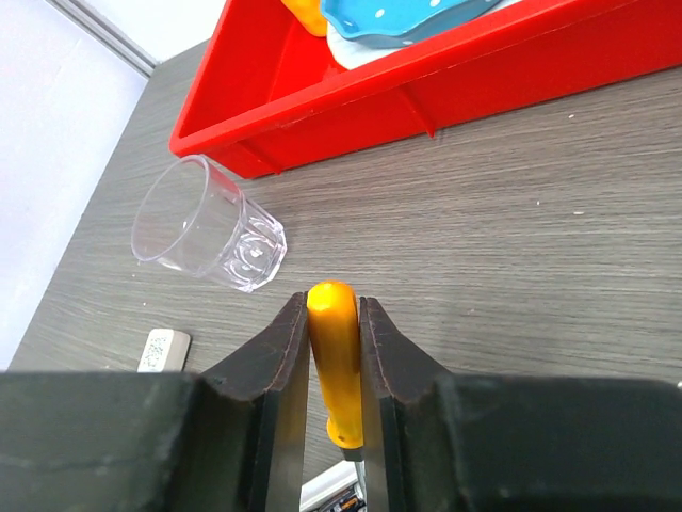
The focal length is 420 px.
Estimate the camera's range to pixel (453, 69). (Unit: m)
About 0.226 metres from the camera.

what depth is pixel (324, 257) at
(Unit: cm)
It's 30.7 centimetres away.

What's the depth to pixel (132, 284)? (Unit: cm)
The depth is 45.8 centimetres.

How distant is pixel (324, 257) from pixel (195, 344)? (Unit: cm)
It's about 14.2 centimetres.

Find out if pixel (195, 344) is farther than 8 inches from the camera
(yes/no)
Yes.

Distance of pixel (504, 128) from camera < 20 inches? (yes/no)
Yes.

